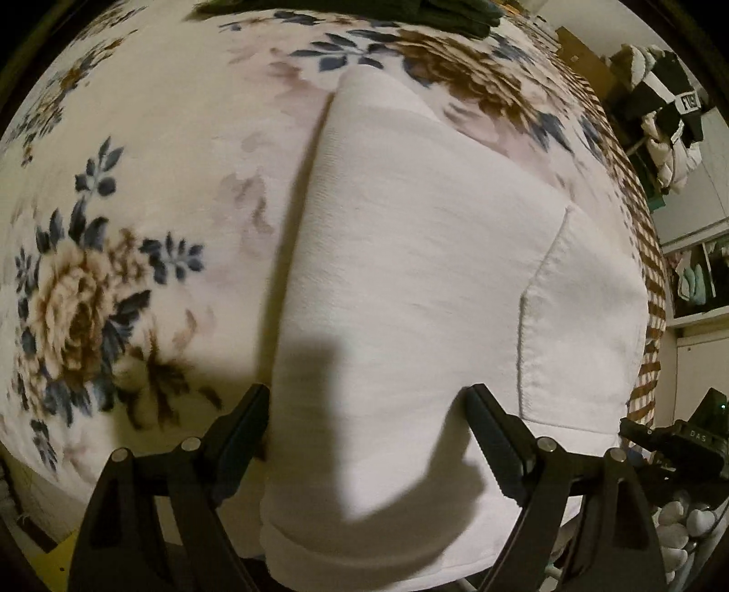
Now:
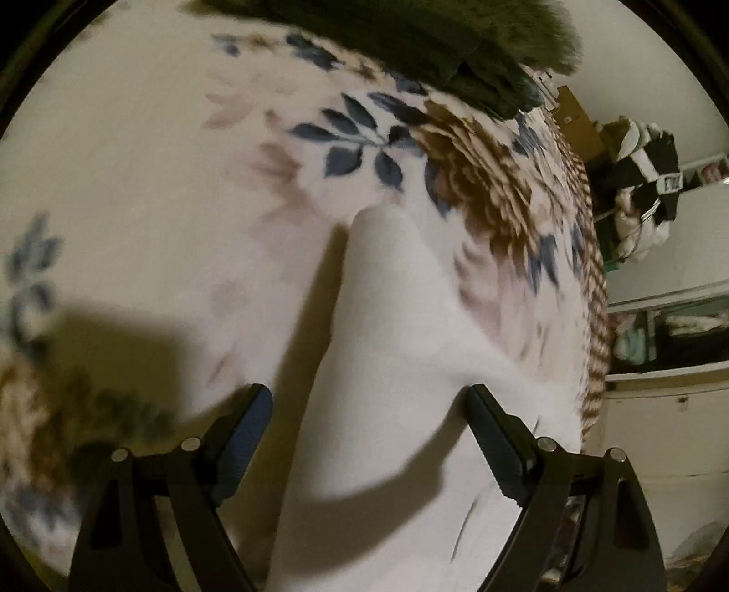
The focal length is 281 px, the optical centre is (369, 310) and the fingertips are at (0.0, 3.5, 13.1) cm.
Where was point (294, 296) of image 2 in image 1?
[303, 133]
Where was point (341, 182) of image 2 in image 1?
[332, 73]
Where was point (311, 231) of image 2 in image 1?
[313, 98]
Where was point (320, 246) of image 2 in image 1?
[320, 105]
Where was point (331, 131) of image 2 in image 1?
[320, 51]
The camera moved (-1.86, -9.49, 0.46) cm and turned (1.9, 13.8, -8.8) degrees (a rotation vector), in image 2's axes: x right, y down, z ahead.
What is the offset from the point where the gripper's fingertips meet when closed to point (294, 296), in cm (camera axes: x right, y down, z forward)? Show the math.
Match in image 1: (303, 133)
Lens distortion: too large to triangulate
Depth by eye ≈ 11.6 cm
Right of the camera = (x - centre x) * depth / focal length = (294 - 369) * 11.6 / 281 = -3.1 cm
Down from the camera = (y - centre y) * depth / focal length = (296 - 310) * 11.6 / 281 = -0.6 cm
From the fingertips = (right, down, depth) - fingertips = (-3.1, -0.6, 11.6) - (0.0, 3.5, 13.1) = (-3.1, -4.1, -1.5) cm
Between the fingers? no
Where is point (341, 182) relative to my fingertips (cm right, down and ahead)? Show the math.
Match in image 1: (332, 73)
Lens distortion: too large to triangulate
Depth by eye ≈ 13.0 cm
Right of the camera ≈ -1.4 cm
Down from the camera ≈ -6.5 cm
From the fingertips = (right, down, depth) - fingertips = (-1.4, -6.5, 13.0) - (0.0, 3.5, 13.1) = (-1.4, -10.0, -0.1) cm
Between the fingers? no
